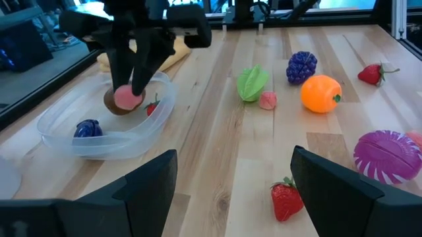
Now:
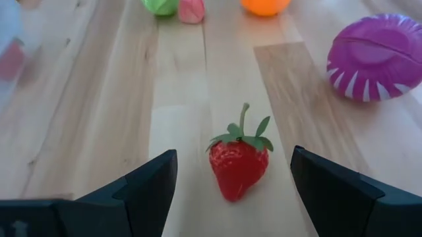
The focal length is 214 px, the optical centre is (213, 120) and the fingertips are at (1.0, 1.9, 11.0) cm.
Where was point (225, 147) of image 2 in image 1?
[282, 187]
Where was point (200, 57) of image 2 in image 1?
[269, 132]
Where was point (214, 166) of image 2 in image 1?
[274, 197]
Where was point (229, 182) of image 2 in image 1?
[281, 208]
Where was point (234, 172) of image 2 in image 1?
[285, 202]
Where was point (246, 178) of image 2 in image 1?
[291, 207]
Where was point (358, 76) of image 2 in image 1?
[370, 165]
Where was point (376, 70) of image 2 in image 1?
[381, 163]
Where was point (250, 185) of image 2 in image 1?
[293, 213]
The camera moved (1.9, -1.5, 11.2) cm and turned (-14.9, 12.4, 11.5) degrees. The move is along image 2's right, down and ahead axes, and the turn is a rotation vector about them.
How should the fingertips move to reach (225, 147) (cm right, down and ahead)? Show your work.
Match in image 1: (282, 187)
Lens distortion: small
With the camera's turn undone = (282, 187) rotated by (14.9, -12.4, -11.5) degrees = (237, 119)
Disparity in y = 119 - 147 = -28 px
Pixels from centre = 119 - 120 = -1 px
Depth = (focal length × move down - pixels from centre × move ahead) / disparity = (214 × (-1.5) - (-1) × 11.2) / (-28) = (-321 - (-11.2)) / (-28) = -309.8 / (-28) = 11.1 cm
Right of the camera = (x - centre x) × depth / focal length = (225 - 213) × 11.1 / 214 = 0.6 cm
Down from the camera = (y - centre y) × depth / focal length = (147 - 120) × 11.1 / 214 = 1.4 cm
From the fingertips = (right, down, depth) - fingertips = (0.6, 1.4, 11.1) - (1.0, 1.9, 11.0) = (-0.4, -0.5, 0.1) cm
Would the fingertips close on that exact spot? yes
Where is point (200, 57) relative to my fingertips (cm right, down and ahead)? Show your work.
Match in image 1: (269, 132)
Lens distortion: small
With the camera's turn undone = (269, 132) rotated by (14.9, -12.4, -11.5) degrees = (218, 70)
Disparity in x = 218 - 200 = 18 px
Pixels from centre = 218 - 213 = 5 px
Depth = (focal length × move right - pixels from centre × move ahead) / disparity = (214 × 1.9 - 5 × 11.2) / 18 = (406.6 - 56) / 18 = 350.6 / 18 = 19.5 cm
Right of the camera = (x - centre x) × depth / focal length = (200 - 213) × 19.5 / 214 = -1.2 cm
Down from the camera = (y - centre y) × depth / focal length = (57 - 120) × 19.5 / 214 = -5.7 cm
From the fingertips = (right, down, depth) - fingertips = (-1.2, -5.7, 19.5) - (1.0, 1.9, 11.0) = (-2.2, -7.6, 8.5) cm
Would the fingertips close on that exact spot? no
